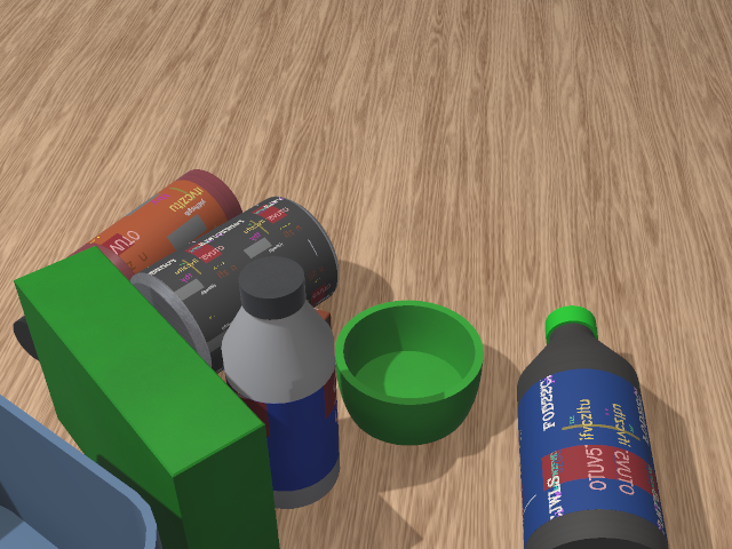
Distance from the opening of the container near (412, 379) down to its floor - 0.03 meters
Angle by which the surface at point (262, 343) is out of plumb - 28°
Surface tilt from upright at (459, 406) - 4°
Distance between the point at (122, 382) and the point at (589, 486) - 0.22 meters
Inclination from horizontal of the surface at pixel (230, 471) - 90°
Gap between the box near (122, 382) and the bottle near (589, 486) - 0.12 meters
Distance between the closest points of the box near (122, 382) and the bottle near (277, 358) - 0.01 meters
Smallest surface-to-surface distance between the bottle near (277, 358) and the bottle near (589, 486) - 0.09 meters
